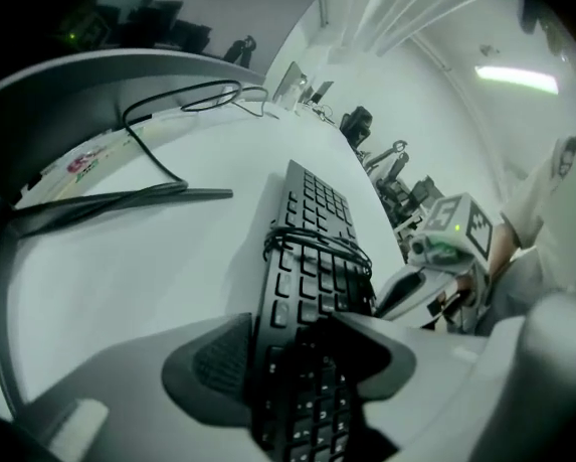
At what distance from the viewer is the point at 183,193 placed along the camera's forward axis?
0.124m

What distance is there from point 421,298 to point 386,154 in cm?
216.8

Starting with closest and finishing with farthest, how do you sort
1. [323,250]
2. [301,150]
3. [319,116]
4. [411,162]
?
[323,250] < [301,150] < [319,116] < [411,162]

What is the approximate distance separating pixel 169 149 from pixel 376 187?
3.138m

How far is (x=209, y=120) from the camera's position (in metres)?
0.254

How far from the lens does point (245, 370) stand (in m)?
0.064

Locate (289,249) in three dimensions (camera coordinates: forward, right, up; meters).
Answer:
(0.116, 0.001, -0.014)

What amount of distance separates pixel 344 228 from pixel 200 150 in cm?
22.0

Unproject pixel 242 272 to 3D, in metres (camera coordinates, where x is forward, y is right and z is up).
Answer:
(0.121, -0.038, -0.035)

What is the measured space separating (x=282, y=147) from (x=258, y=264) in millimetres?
295

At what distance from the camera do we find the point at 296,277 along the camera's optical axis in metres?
0.107

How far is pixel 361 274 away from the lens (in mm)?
136

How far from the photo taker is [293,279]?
0.347ft

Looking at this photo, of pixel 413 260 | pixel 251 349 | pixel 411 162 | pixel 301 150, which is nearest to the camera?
pixel 251 349

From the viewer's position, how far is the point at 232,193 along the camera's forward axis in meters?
0.162

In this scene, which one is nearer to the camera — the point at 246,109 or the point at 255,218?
the point at 255,218

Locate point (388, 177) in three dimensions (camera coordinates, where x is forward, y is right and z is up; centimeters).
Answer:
(233.5, 177.5, 96.3)

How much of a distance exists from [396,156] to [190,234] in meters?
3.198

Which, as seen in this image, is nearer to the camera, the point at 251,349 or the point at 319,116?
the point at 251,349

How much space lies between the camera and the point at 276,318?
0.088 meters

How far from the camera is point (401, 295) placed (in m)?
0.151

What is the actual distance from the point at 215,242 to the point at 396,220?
2850 millimetres
